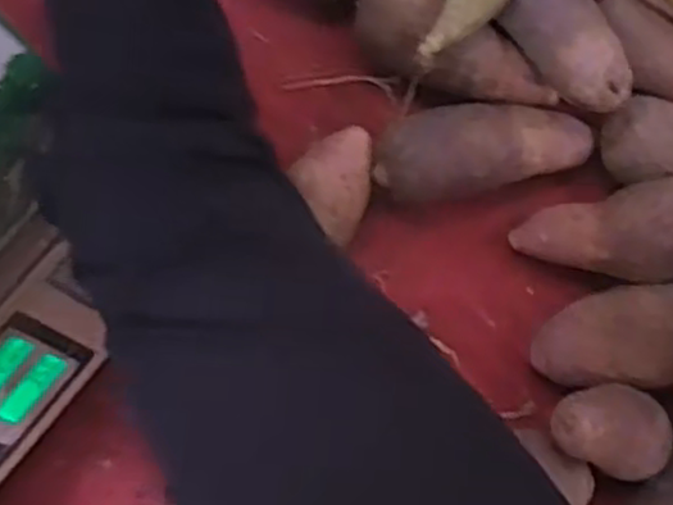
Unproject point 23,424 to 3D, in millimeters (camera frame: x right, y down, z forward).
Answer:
(-233, 130, 691)

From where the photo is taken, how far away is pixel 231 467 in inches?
18.08

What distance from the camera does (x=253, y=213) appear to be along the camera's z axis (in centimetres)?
45.0

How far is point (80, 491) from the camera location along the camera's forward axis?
72.5 cm

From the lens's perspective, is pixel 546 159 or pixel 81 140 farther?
pixel 546 159

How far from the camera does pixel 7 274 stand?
619 millimetres

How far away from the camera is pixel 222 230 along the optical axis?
44.9 cm

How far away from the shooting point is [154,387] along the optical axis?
1.506ft

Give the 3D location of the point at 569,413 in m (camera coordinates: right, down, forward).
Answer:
(0.167, 0.116, 0.607)

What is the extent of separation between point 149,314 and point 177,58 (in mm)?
134

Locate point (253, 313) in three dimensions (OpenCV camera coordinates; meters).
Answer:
(-0.042, 0.031, 0.454)

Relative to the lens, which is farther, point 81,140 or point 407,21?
point 407,21

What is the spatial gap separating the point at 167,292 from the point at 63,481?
33.9 cm

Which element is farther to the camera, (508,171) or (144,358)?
(508,171)

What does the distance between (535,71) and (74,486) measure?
0.499 metres

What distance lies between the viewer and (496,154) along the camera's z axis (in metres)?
0.669

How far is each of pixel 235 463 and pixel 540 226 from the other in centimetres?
35.1

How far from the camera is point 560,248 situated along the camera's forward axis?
686 mm

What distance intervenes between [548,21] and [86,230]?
1.256ft

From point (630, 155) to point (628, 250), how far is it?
0.320ft

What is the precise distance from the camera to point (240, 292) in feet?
1.485
